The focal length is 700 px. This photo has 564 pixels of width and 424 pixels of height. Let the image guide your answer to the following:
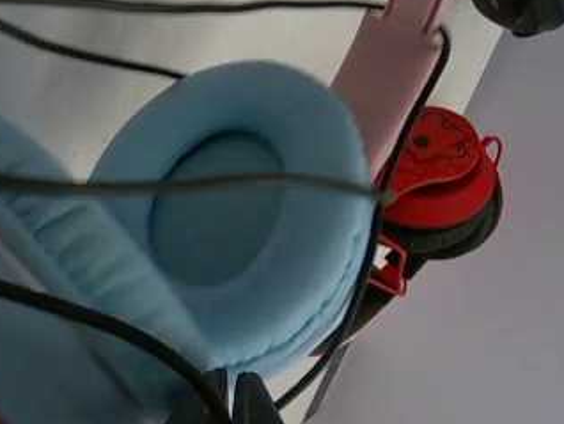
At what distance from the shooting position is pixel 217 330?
0.158 metres

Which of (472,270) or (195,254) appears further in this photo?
(472,270)

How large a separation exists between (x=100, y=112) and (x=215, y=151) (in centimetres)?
8.6

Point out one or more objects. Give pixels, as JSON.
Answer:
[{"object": "thin dark cable", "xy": [11, 295]}]

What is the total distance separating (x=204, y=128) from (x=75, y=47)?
71 mm

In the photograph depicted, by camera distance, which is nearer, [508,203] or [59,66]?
[59,66]

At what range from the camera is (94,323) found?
11.7 cm

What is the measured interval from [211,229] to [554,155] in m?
0.452

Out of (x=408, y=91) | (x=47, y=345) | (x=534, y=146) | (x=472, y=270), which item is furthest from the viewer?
(x=472, y=270)

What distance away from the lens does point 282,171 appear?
17.7cm

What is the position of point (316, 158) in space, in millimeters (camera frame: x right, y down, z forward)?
(8, -13, 175)

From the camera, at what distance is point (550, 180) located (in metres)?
0.566

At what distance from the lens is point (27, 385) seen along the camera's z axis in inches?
4.66

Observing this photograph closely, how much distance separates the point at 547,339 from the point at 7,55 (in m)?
0.514

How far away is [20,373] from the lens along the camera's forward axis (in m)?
0.118

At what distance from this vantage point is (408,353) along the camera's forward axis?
67.4cm

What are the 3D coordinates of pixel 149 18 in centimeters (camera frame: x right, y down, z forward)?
(-4.7, -6.7, 25.2)

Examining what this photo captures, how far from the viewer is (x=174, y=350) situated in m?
0.126
